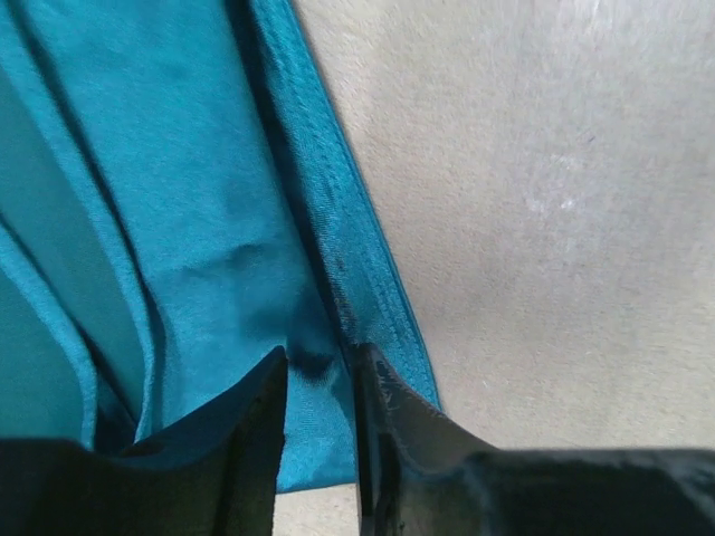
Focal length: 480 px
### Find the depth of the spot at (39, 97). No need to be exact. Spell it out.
twelve centimetres

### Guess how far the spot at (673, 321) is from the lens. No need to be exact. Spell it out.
fifteen centimetres

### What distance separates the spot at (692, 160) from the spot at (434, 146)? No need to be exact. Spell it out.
seven centimetres

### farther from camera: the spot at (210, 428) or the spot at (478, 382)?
the spot at (478, 382)

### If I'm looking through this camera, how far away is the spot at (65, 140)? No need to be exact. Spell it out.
thirteen centimetres

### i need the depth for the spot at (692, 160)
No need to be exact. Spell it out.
thirteen centimetres

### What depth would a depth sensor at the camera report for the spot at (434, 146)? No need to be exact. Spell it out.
thirteen centimetres

